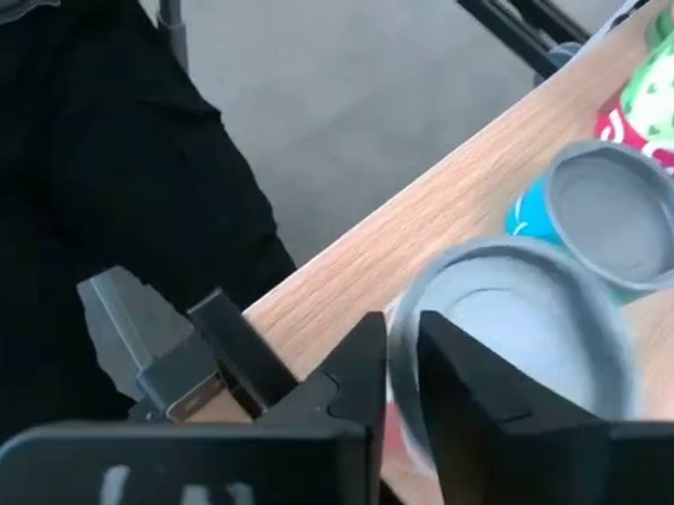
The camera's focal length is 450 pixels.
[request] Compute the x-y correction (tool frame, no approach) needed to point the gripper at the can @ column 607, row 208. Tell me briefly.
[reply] Approximately 0.09 meters to the right and 0.01 meters up.
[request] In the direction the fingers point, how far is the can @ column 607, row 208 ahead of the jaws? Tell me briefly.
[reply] Estimated 0.08 meters.
